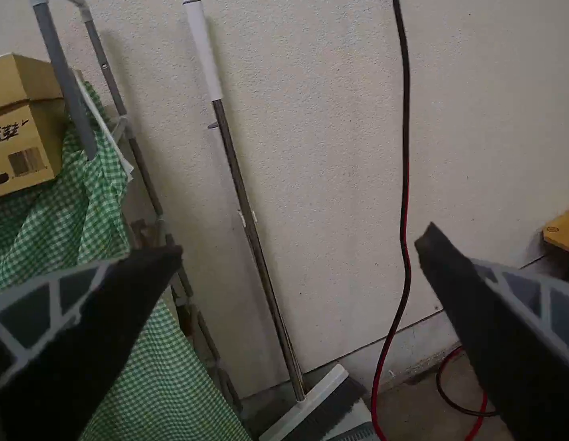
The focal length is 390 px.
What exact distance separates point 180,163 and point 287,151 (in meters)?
0.19

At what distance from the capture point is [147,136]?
0.64m

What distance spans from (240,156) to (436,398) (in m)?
0.91

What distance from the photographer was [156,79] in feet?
1.98

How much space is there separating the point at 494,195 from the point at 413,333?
1.335 ft

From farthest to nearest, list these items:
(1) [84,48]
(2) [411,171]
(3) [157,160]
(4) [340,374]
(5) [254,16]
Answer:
1. (4) [340,374]
2. (2) [411,171]
3. (3) [157,160]
4. (5) [254,16]
5. (1) [84,48]

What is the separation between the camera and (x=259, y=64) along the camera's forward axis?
25.01 inches

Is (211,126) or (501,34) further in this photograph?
(501,34)

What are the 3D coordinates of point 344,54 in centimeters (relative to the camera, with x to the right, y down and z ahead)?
(11.0, -30.1, 66.9)

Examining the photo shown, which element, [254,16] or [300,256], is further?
[300,256]

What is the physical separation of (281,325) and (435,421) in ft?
2.06

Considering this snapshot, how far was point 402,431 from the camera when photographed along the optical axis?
1077mm

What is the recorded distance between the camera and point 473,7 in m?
0.70

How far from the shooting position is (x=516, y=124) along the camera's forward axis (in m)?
0.85

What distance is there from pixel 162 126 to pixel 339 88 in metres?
0.33

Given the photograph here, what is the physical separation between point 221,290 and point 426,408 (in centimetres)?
72.2

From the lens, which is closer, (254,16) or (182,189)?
(254,16)

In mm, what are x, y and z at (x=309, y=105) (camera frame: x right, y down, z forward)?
(45, -207, 690)

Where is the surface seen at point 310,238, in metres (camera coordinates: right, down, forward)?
(0.052, 0.040, 0.804)

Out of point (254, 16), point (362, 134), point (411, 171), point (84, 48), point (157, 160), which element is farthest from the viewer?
point (411, 171)

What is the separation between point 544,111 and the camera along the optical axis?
0.86m

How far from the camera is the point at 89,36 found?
51.3cm

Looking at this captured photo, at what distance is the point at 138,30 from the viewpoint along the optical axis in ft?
1.85
